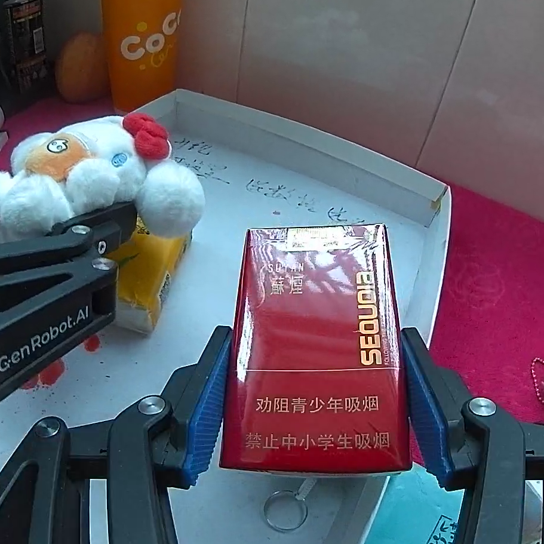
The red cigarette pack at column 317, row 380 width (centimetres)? ~4.9 centimetres
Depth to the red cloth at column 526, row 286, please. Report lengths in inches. ~10.3 inches
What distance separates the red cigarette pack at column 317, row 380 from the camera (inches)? ~3.8 inches
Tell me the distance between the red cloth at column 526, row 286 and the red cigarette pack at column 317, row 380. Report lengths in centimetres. ~23.6 centimetres
